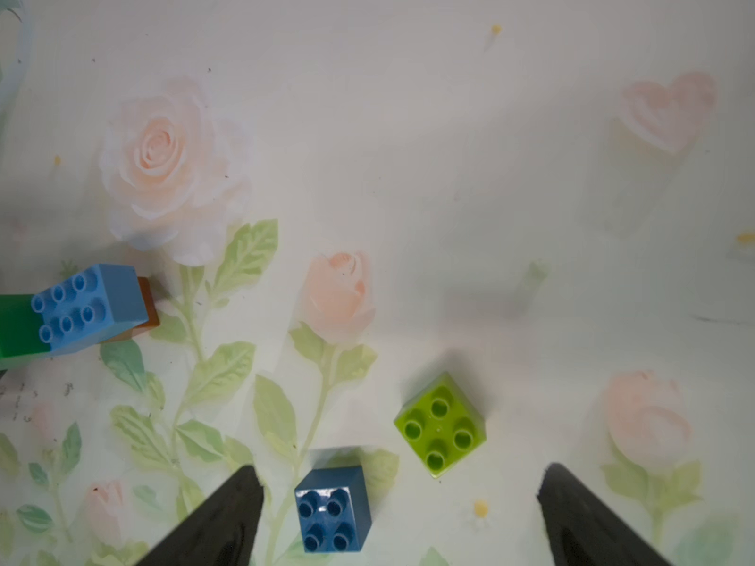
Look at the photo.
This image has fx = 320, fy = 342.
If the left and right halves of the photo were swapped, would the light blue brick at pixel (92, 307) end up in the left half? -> no
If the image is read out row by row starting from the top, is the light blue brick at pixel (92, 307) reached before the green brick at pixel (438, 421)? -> yes
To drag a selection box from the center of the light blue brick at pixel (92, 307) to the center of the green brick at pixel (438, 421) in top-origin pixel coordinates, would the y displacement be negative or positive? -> positive
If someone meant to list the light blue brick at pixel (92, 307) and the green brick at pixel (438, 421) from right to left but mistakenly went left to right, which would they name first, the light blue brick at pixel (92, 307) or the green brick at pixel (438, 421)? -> the light blue brick
